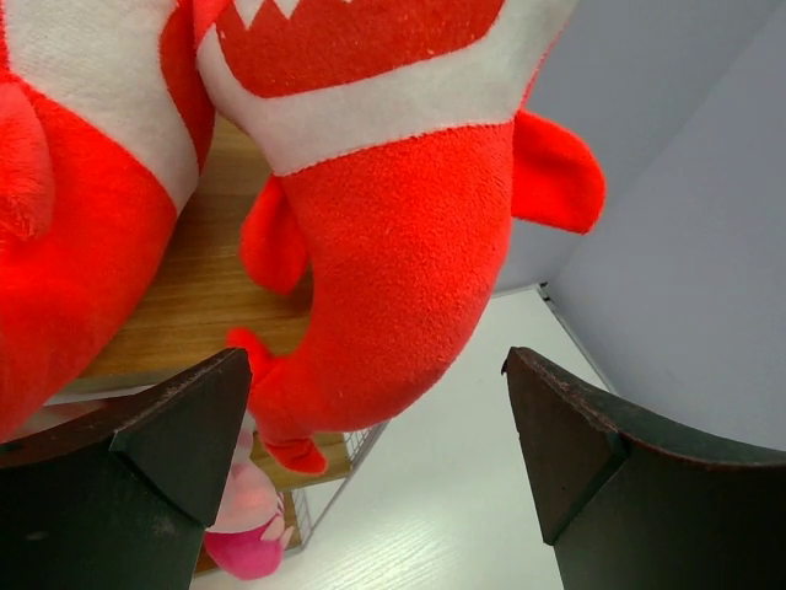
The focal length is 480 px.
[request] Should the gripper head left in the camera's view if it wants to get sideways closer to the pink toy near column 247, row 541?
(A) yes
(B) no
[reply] A
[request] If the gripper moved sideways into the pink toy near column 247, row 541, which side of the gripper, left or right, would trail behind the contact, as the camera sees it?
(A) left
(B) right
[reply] B
